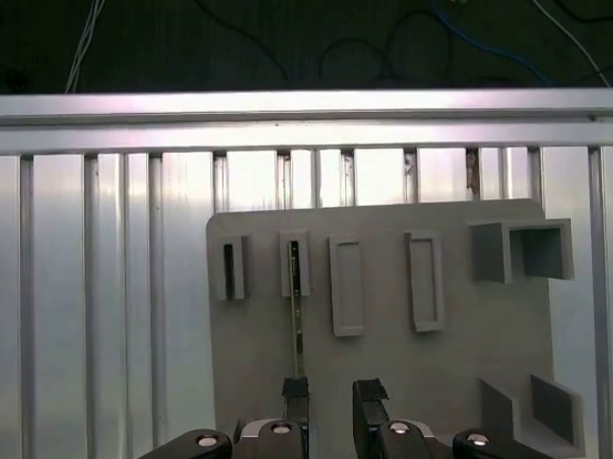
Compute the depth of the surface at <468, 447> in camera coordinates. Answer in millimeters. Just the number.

105

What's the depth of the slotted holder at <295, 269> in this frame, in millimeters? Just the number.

246

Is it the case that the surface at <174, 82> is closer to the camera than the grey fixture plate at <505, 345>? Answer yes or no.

no

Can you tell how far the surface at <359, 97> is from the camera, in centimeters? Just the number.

27.6

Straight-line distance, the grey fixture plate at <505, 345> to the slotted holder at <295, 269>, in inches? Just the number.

5.4

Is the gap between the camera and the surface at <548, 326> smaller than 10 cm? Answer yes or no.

no

